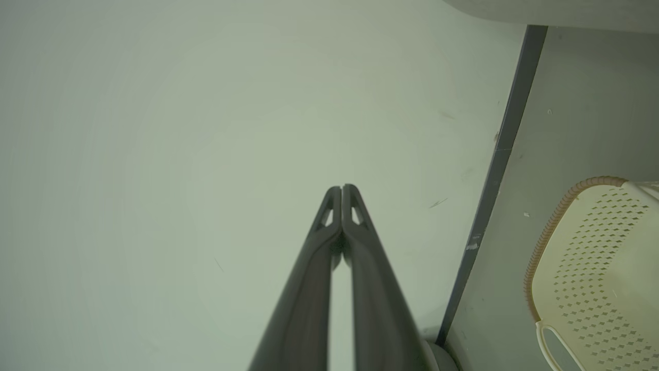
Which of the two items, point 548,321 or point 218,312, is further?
point 218,312

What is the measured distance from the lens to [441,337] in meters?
0.795

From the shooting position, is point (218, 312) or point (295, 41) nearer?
point (295, 41)

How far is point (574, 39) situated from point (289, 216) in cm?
57.8

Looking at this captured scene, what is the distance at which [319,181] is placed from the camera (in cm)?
54.3

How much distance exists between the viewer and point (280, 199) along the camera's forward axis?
0.543 metres

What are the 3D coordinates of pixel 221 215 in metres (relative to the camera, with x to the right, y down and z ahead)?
(-0.231, 0.019, 0.534)

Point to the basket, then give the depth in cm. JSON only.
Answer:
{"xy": [597, 267], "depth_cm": 31.5}

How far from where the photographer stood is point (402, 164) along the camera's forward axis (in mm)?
560

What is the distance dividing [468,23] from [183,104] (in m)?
0.547

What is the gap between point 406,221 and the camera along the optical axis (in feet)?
2.020

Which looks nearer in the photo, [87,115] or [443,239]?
[87,115]

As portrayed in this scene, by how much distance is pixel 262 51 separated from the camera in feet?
1.447

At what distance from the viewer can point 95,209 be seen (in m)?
0.486

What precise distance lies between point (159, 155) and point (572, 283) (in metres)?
0.690

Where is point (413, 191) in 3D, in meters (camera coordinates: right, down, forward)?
(0.190, -0.033, 0.588)

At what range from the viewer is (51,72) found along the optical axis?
1.280 feet

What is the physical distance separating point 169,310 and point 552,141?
34.81 inches
